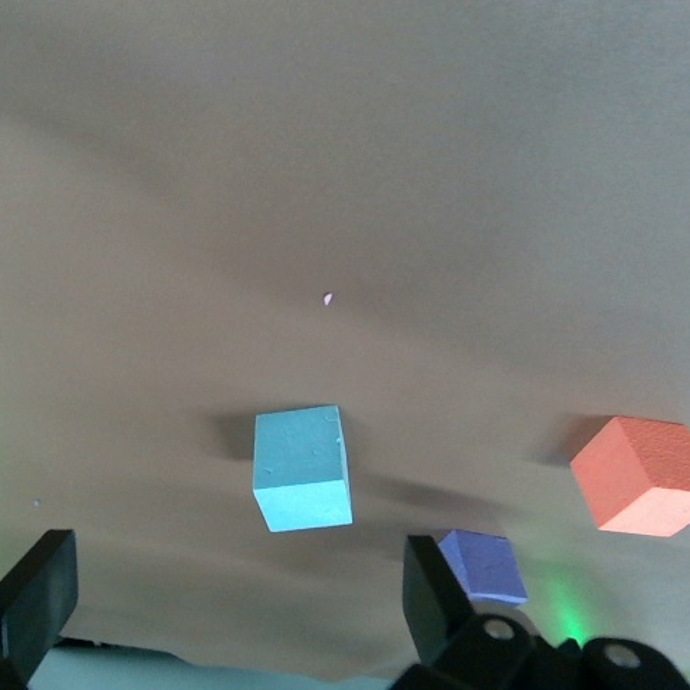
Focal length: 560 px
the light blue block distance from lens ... 0.36 m.
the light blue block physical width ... 0.06 m.
